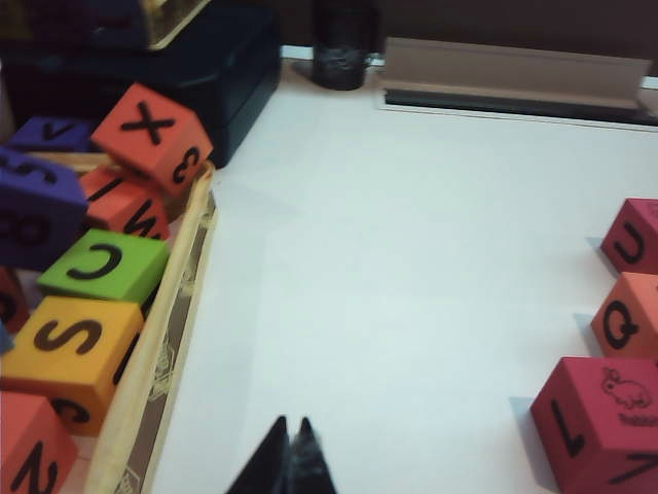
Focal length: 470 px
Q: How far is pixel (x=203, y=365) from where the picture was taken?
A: Around 28.3 centimetres.
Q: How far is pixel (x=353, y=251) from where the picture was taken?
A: Around 37.5 centimetres.
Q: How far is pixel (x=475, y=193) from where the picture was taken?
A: Around 45.5 centimetres.
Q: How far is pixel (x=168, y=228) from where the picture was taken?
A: Around 36.3 centimetres.
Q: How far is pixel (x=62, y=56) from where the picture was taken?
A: Around 40.5 centimetres.
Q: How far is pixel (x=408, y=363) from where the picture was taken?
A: Around 29.5 centimetres.
